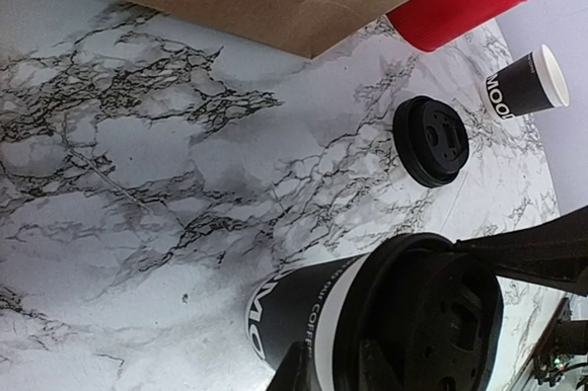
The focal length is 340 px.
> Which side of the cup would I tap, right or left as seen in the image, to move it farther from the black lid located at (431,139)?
Left.
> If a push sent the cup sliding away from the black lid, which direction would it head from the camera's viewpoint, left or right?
Right.
